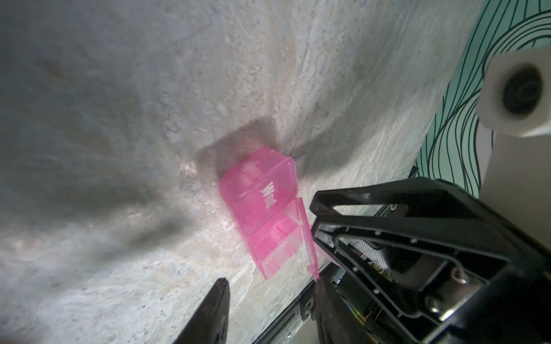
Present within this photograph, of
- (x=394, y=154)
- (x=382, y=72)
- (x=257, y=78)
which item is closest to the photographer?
(x=257, y=78)

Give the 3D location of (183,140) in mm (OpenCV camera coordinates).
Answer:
(-38, -14, 83)

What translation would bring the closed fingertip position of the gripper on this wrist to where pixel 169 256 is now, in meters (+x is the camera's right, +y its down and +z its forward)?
(-0.056, -0.009, 0.010)

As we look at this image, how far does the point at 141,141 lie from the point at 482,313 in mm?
173

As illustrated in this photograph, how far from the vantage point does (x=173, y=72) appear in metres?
0.071

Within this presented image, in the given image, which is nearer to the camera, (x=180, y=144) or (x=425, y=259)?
(x=180, y=144)

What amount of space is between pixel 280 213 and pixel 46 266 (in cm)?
10.1

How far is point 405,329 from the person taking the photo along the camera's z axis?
0.364ft

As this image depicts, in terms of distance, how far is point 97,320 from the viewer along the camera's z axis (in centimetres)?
9.4

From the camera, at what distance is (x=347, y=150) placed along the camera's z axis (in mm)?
185

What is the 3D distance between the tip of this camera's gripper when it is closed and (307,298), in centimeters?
23.0

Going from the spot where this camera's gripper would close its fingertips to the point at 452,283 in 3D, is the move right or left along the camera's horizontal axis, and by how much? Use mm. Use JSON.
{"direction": "right", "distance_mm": 92}

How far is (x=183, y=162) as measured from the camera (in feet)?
0.287

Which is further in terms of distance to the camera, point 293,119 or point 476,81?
point 476,81

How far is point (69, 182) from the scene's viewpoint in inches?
2.57

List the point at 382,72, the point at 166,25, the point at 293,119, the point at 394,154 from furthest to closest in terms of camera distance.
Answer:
1. the point at 394,154
2. the point at 382,72
3. the point at 293,119
4. the point at 166,25

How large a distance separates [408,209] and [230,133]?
0.124 m

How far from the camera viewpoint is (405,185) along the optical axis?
13.3cm

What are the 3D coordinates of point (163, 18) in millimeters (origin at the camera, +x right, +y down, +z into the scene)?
(-35, -48, 63)

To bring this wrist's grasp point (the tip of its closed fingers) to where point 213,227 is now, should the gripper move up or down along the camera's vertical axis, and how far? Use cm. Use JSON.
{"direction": "up", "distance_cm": 2.1}

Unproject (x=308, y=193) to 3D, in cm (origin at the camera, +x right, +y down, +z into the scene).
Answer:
(3.3, 1.6, 17.3)

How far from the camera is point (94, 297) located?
88 mm

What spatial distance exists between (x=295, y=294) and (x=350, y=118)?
0.749 ft

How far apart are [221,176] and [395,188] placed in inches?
4.52

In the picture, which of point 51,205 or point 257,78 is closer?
point 51,205

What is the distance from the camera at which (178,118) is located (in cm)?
7.8

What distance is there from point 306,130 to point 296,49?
47 millimetres
